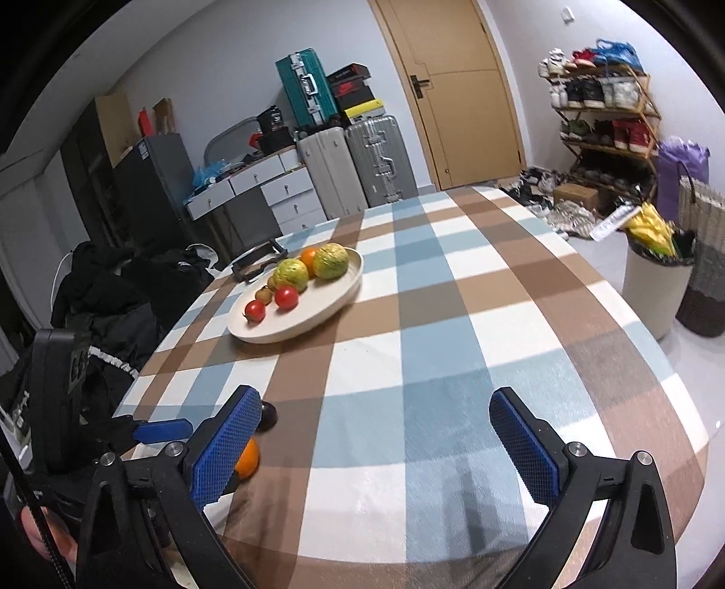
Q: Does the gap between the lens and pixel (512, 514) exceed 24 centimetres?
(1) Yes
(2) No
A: (2)
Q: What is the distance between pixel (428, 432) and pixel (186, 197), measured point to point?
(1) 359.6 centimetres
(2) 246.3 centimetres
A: (2)
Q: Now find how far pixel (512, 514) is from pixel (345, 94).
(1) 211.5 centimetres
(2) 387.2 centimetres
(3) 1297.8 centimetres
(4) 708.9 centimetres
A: (1)
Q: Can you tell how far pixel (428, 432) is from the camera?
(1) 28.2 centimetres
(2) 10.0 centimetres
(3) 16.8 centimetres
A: (3)
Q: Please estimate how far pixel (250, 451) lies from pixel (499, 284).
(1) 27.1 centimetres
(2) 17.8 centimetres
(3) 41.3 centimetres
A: (1)
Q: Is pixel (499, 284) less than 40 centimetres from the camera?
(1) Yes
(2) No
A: (1)
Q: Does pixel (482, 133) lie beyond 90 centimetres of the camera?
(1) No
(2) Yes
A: (2)
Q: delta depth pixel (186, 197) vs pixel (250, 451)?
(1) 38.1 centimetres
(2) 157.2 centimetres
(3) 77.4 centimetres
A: (2)
